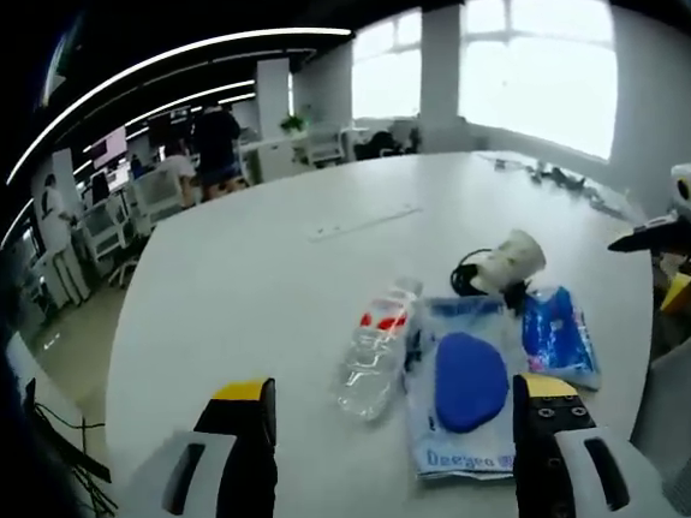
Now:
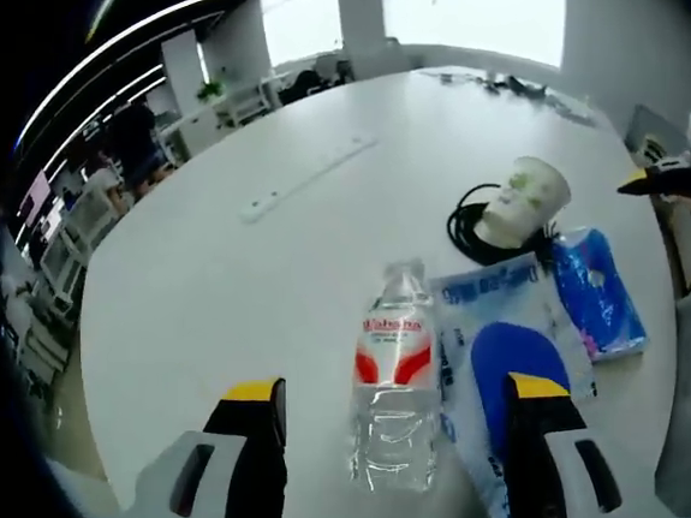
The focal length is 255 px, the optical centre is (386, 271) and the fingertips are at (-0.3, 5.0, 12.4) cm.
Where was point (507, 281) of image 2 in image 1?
[478, 310]
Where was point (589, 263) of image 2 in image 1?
[553, 312]
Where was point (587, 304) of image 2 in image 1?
[540, 337]
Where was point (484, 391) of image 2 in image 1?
[440, 371]
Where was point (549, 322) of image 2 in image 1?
[503, 342]
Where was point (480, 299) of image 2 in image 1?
[455, 317]
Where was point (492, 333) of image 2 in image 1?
[456, 338]
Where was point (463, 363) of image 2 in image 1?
[430, 351]
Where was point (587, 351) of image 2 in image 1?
[529, 367]
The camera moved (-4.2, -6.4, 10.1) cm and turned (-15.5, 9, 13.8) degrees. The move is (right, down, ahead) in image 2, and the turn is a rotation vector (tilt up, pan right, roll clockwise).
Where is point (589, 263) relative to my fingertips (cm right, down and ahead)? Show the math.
Same point in image 1: (553, 312)
Lens distortion: too large to triangulate
Estimated depth ≈ 20.5 cm
Right of the camera ≈ 21.2 cm
Down from the camera ≈ -0.8 cm
Offset = (right, down, depth) − fingertips = (21.2, -0.8, 20.5) − (-0.3, 5.0, 12.4) = (21.5, -5.8, 8.1) cm
Would the fingertips close on that exact spot? no
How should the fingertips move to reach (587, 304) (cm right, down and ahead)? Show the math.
Same point in image 1: (540, 337)
Lens distortion: too large to triangulate
Estimated depth ≈ 18.9 cm
Right of the camera ≈ 19.3 cm
Down from the camera ≈ 3.2 cm
Offset = (right, down, depth) − fingertips = (19.3, 3.2, 18.9) − (-0.3, 5.0, 12.4) = (19.6, -1.8, 6.5) cm
Would the fingertips close on that exact spot? no
